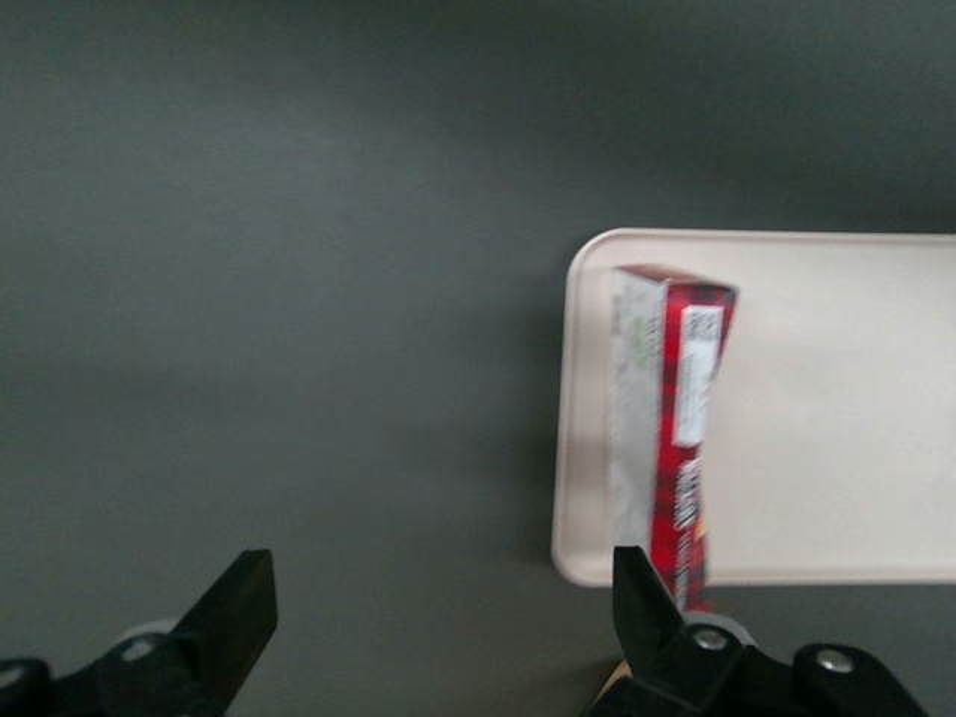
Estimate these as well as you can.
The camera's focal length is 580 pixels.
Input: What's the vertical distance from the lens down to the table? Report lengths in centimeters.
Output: 39.6
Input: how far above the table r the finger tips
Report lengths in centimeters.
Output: 24.9
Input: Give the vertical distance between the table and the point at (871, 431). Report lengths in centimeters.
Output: 0.0
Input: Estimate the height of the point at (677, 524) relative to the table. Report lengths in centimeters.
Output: 10.8
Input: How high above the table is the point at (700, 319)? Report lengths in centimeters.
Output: 10.7
